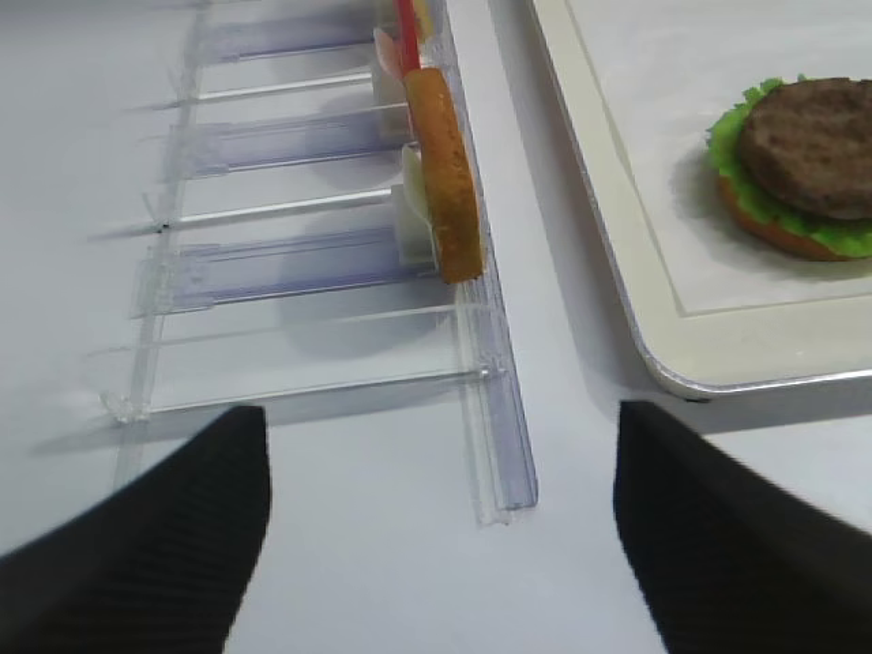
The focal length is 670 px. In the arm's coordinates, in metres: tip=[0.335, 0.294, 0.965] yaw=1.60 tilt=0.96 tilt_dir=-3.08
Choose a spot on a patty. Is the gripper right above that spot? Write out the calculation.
Patty: at (804, 146)
Going straight down, the gripper lands at: (456, 604)
Error right in the picture: about 0.169 m
Error up in the picture: about 0.190 m
Picture right, in the arm's axes = (cos(yaw), sin(yaw)) = (cos(1.60), sin(1.60)) = (-0.029, 1.000)
Picture up, in the arm's axes = (-sin(yaw), cos(yaw)) = (-1.000, -0.029)
Move = error right * picture right + error up * picture up = 0.169 * (-0.029, 1.000) + 0.190 * (-1.000, -0.029) = (-0.195, 0.163) m
New position = tip + move = (0.335, 0.294) + (-0.195, 0.163) = (0.140, 0.457) m
Distance to move = sqrt((-0.195)^2 + 0.163^2) = 0.254 m
Lined up (within 0.02 m)? 0.254 >= 0.02, so no
